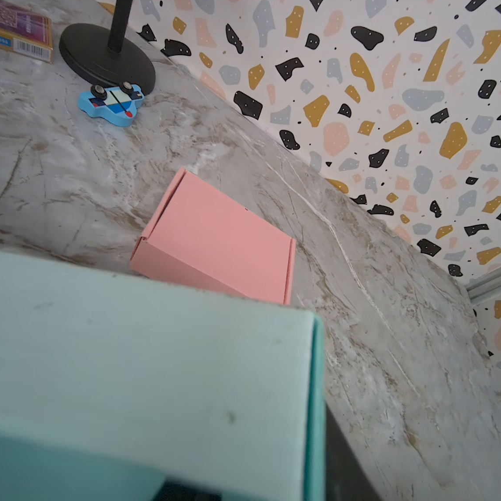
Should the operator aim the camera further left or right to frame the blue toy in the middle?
left
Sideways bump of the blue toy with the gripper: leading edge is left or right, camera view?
left
